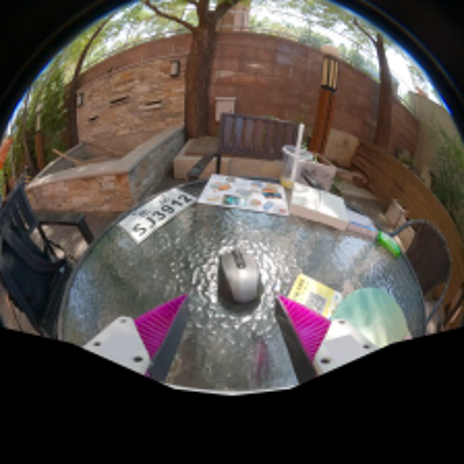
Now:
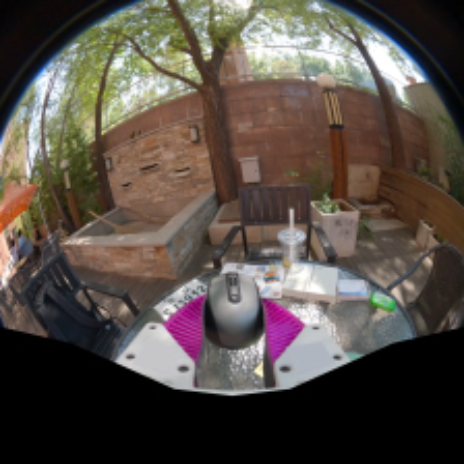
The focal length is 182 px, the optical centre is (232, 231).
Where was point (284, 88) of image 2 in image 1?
[281, 45]
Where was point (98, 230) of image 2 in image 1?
[59, 167]
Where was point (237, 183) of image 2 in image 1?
[208, 120]
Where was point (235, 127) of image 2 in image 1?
[219, 68]
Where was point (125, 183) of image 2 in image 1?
[92, 117]
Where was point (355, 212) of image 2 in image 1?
[332, 168]
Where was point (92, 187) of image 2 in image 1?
[59, 125]
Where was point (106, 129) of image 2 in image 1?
[85, 68]
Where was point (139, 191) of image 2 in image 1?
[105, 125]
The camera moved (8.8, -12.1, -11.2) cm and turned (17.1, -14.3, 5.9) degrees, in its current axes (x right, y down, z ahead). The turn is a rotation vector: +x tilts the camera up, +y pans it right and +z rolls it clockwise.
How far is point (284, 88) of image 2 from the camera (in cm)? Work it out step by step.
Same point in image 1: (281, 45)
Lens distortion: too large to triangulate
Depth ≈ 238.7 cm
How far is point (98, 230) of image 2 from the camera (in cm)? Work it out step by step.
Same point in image 1: (59, 167)
Lens distortion: too large to triangulate
Depth ≈ 291.0 cm
